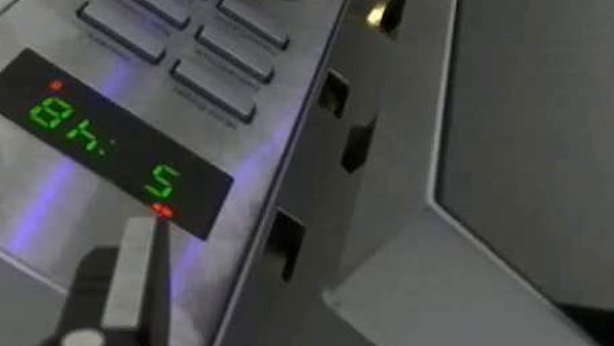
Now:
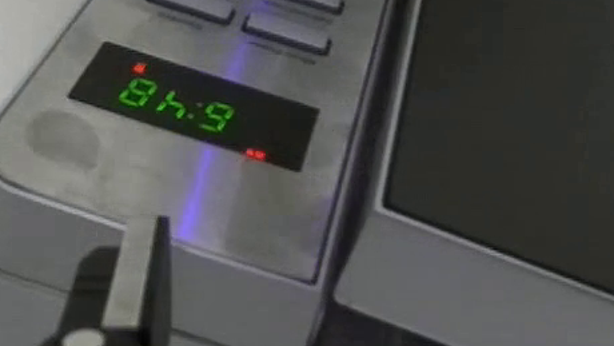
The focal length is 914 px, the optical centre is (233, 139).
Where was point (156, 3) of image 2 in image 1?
[87, 22]
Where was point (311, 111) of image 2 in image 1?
[225, 178]
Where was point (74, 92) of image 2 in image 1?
out of view
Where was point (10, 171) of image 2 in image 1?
out of view
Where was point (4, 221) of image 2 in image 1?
out of view
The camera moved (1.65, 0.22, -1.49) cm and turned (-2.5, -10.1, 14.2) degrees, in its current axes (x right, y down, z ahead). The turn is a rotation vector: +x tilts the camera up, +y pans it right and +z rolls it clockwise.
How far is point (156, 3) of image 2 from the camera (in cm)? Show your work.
In image 1: (87, 22)
Lens distortion: small
Corrected for the turn = (87, 22) rotated by (2.5, 10.1, -14.2) degrees = (219, 3)
Parallax in x = 219 - 156 = 63 px
Pixels from centre = 219 - 233 = -14 px
Depth = (focal length × move right - pixels from centre × move ahead) / parallax = (914 × 1.65 - (-14) × (-1.49)) / 63 = (1508.1 - 20.86) / 63 = 1487.24 / 63 = 23.6 cm
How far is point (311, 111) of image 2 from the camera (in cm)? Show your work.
In image 1: (225, 178)
Lens distortion: small
Corrected for the turn = (225, 178) rotated by (2.5, 10.1, -14.2) degrees = (391, 119)
Parallax in x = 391 - 311 = 80 px
Pixels from centre = 391 - 233 = 158 px
Depth = (focal length × move right - pixels from centre × move ahead) / parallax = (914 × 1.65 - 158 × (-1.49)) / 80 = (1508.1 - (-235.42)) / 80 = 1743.52 / 80 = 21.8 cm
